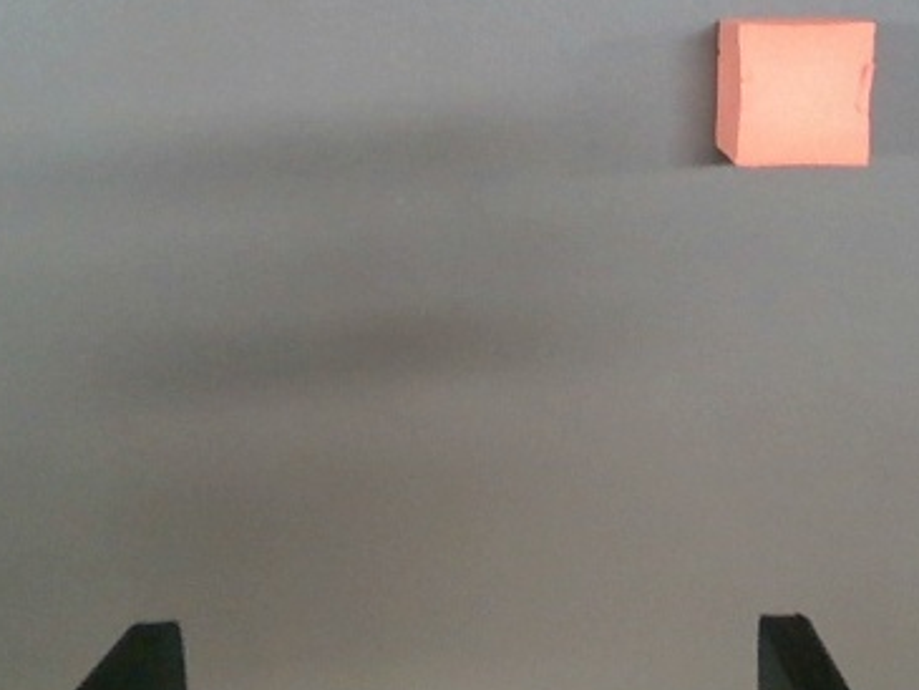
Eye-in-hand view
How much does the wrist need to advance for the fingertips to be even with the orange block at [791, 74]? 28.2 cm
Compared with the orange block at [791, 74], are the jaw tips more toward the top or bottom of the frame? bottom
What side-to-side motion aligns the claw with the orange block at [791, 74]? 12.6 cm right
